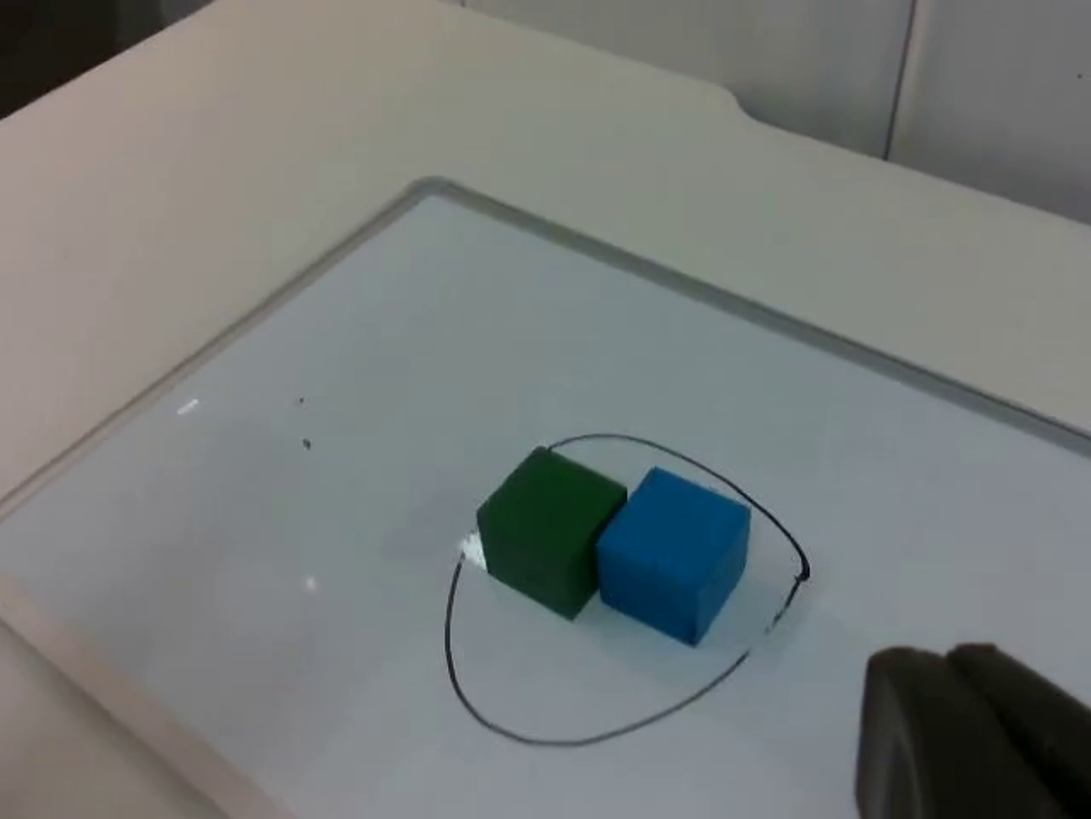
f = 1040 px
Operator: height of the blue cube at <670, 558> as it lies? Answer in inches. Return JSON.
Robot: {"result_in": 2.2}
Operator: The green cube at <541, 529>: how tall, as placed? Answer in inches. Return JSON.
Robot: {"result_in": 2.2}
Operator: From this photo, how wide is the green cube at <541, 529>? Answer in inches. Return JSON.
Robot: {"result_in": 2.1}
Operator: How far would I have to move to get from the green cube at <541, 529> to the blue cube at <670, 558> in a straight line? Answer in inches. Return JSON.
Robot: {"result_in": 2.3}
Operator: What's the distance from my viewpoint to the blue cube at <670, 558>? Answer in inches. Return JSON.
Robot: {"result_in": 17.1}
